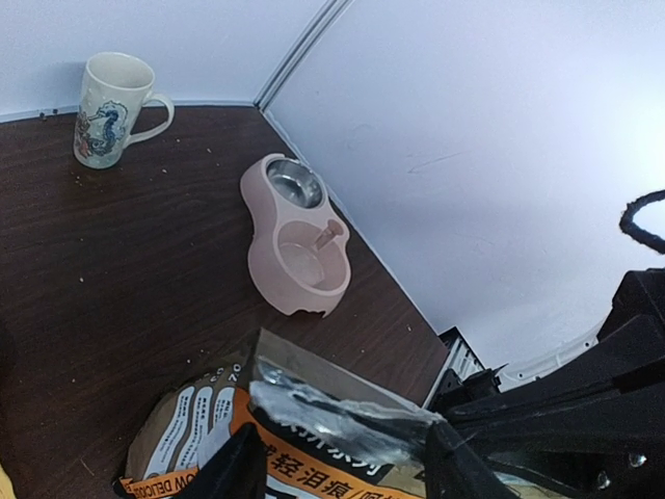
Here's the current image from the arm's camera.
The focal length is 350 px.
Depth to the shiny metal cup at (292, 184), please.
Around 621 mm

What's the depth of the mug at (109, 109) in this frame?
Around 322 mm

depth from camera for the spot at (603, 127)
Around 463 mm

